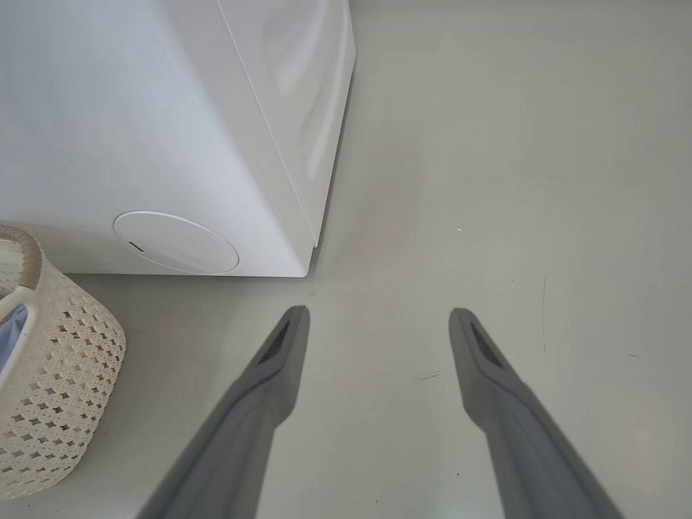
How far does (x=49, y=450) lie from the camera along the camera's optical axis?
0.966 feet

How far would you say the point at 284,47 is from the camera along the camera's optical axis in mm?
281

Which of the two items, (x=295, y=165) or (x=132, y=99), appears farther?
(x=295, y=165)

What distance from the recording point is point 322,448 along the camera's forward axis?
30.6 centimetres

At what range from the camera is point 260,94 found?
24.5cm

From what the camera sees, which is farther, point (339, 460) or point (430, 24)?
point (430, 24)

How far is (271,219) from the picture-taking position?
0.923 feet

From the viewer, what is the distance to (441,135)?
0.475 metres

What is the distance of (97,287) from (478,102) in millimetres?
547

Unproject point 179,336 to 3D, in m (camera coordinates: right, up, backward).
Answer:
(-0.173, -0.081, -0.386)

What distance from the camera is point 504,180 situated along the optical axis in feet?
1.368

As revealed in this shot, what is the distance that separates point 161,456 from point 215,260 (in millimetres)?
181

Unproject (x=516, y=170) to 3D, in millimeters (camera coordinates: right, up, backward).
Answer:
(205, 107, -421)

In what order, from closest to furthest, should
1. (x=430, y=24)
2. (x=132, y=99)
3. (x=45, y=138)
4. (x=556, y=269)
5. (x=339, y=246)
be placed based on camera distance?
(x=132, y=99) → (x=45, y=138) → (x=556, y=269) → (x=339, y=246) → (x=430, y=24)

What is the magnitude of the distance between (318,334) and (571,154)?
0.367 m

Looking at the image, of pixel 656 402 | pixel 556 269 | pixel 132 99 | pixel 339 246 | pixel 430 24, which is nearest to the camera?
pixel 132 99

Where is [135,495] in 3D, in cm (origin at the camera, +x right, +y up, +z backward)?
(-18.0, -20.3, -31.3)

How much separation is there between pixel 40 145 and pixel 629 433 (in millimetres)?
471

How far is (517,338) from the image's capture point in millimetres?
321

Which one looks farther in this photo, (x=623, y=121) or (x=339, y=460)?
(x=623, y=121)

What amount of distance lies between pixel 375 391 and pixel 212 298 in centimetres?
20.6

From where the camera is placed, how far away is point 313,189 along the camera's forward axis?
369mm

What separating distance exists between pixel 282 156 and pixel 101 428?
0.312 m
